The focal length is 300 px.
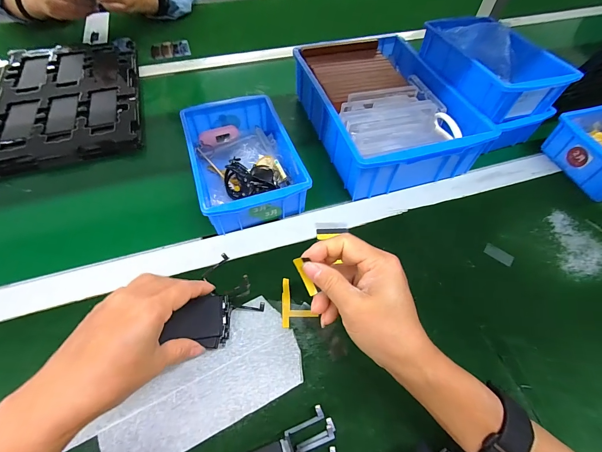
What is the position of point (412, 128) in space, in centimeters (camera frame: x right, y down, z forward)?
(15.1, -13.2, 40.0)

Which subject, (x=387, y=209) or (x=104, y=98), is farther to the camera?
(x=104, y=98)

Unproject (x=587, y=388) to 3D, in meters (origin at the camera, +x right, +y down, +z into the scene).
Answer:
(0.282, 0.159, 0.290)

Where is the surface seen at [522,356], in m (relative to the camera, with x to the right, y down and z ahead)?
(0.228, 0.134, 0.303)

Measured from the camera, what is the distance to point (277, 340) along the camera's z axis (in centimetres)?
31.3

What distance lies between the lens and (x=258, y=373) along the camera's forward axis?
0.967ft

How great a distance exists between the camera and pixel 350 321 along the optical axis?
0.734ft

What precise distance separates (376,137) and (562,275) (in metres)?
0.276

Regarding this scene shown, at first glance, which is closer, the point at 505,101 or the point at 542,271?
the point at 542,271

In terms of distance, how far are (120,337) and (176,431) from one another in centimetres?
11.6

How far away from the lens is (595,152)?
16.05 inches

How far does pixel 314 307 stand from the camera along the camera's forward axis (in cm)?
25.7

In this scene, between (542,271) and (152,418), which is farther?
(542,271)

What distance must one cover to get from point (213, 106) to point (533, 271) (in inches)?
18.87

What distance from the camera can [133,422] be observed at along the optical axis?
270 millimetres

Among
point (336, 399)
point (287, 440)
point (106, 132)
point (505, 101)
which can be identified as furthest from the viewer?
point (106, 132)

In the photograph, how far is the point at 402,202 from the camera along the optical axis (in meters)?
0.417

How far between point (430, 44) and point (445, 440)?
521 millimetres

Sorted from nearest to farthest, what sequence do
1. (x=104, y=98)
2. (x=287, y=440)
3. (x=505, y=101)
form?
(x=287, y=440), (x=505, y=101), (x=104, y=98)

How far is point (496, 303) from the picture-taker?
12.75 inches

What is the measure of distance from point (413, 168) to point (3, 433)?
0.448m

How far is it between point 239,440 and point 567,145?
1.893ft

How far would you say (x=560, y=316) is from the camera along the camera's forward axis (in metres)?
0.316
